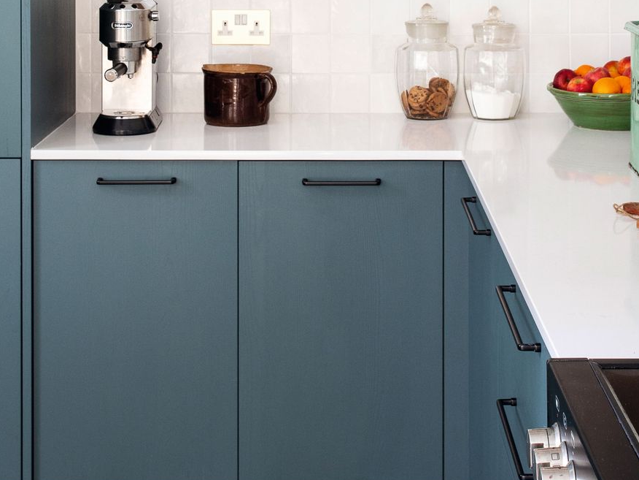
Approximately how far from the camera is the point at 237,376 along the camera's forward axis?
2521 mm

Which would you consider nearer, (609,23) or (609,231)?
(609,231)

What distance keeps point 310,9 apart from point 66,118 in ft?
2.41

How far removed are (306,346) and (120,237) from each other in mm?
495

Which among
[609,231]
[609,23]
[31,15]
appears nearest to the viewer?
[609,231]

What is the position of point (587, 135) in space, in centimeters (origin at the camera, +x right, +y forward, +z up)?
(67, 264, 26)

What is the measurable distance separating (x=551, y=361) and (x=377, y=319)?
1422mm

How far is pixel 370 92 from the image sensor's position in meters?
3.03

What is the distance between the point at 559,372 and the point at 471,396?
1.44 metres

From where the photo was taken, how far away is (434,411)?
99.5 inches

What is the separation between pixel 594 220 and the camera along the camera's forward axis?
177 centimetres

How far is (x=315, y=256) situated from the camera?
2.46 meters

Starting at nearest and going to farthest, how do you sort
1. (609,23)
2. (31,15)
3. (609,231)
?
1. (609,231)
2. (31,15)
3. (609,23)

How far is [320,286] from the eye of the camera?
2472 mm

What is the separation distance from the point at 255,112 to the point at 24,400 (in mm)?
904

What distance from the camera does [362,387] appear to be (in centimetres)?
252

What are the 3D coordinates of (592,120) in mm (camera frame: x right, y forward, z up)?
(691, 2672, 301)

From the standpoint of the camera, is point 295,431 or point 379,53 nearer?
point 295,431

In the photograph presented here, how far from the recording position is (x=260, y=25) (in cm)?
299

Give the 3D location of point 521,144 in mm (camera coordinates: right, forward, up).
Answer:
(484, 2531, 228)

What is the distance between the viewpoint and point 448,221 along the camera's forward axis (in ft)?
7.99

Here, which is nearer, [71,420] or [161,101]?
[71,420]

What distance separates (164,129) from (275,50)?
47cm
